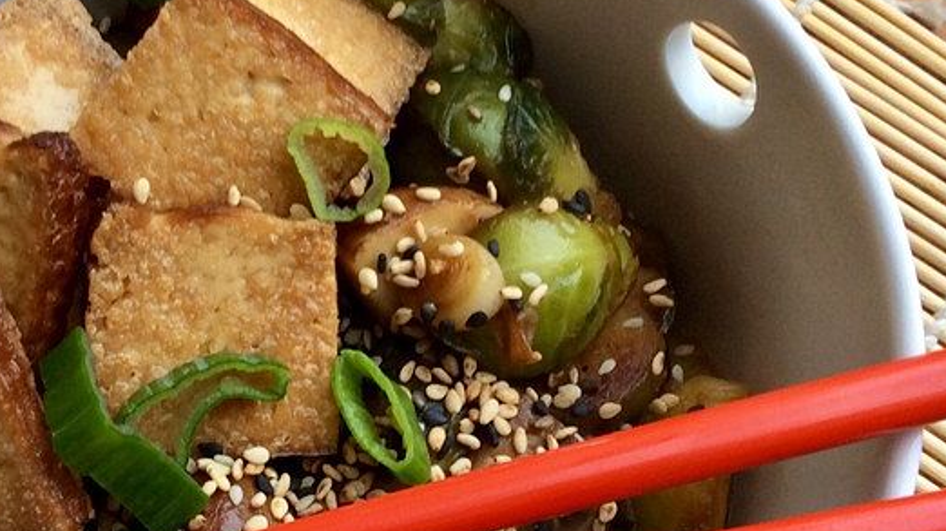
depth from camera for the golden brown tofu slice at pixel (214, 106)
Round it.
0.26 m

